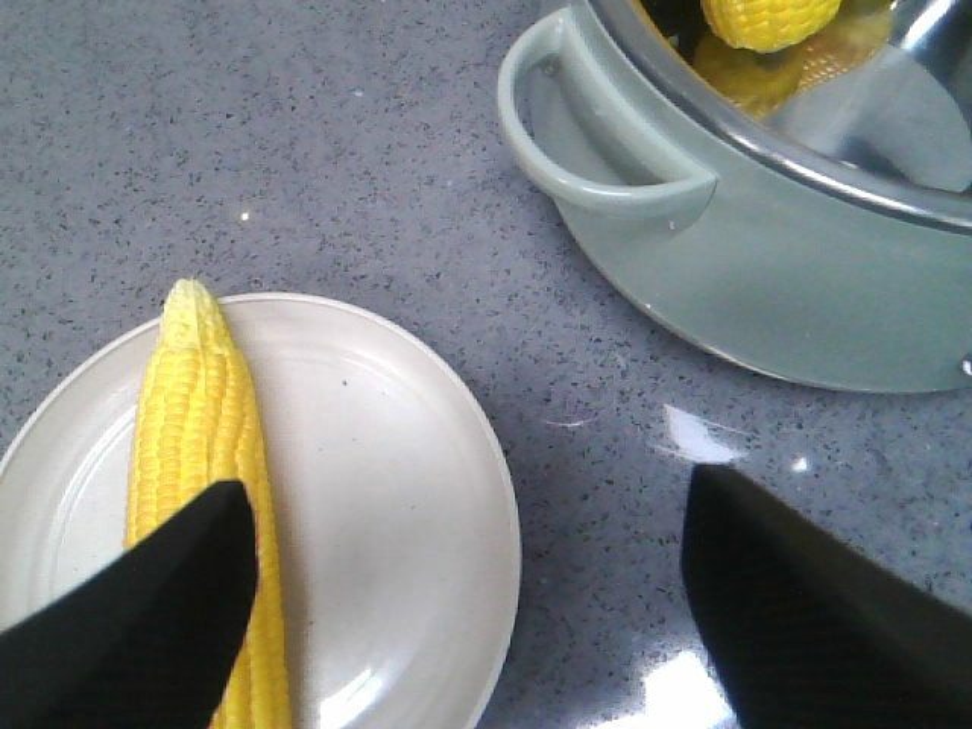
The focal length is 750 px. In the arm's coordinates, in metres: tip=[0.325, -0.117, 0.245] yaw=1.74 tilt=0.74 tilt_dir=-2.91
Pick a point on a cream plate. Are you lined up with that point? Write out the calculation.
Cream plate: at (397, 508)
Going straight down, the gripper lands at: (488, 572)
Gap right in the picture ~ -0.035 m
Gap up in the picture ~ 0.023 m
Picture right, in the arm's axes = (cos(yaw), sin(yaw)) = (cos(1.74), sin(1.74)) = (-0.168, 0.986)
Picture up, in the arm's axes = (-sin(yaw), cos(yaw)) = (-0.986, -0.168)
Move = gap right * picture right + gap up * picture up = -0.035 * (-0.168, 0.986) + 0.023 * (-0.986, -0.168) = (-0.017, -0.038) m
Goal = tip + move = (0.325, -0.117) + (-0.017, -0.038) = (0.308, -0.155) m
Distance to move = sqrt((-0.017)**2 + (-0.038)**2) = 0.042 m
Lined up (within 0.02 m)? 0.042 >= 0.02, so no
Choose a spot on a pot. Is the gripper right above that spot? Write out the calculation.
Pot: at (792, 236)
Going straight down, the gripper lands at: (488, 572)
Gap right in the picture ~ 0.084 m
Gap up in the picture ~ 0.083 m
Picture right, in the arm's axes = (cos(yaw), sin(yaw)) = (cos(1.74), sin(1.74)) = (-0.168, 0.986)
Picture up, in the arm's axes = (-sin(yaw), cos(yaw)) = (-0.986, -0.168)
Move = gap right * picture right + gap up * picture up = 0.084 * (-0.168, 0.986) + 0.083 * (-0.986, -0.168) = (-0.096, 0.069) m
Goal = tip + move = (0.325, -0.117) + (-0.096, 0.069) = (0.229, -0.048) m
Distance to move = sqrt((-0.096)**2 + 0.069**2) = 0.118 m
Lined up (within 0.02 m)? 0.118 >= 0.02, so no
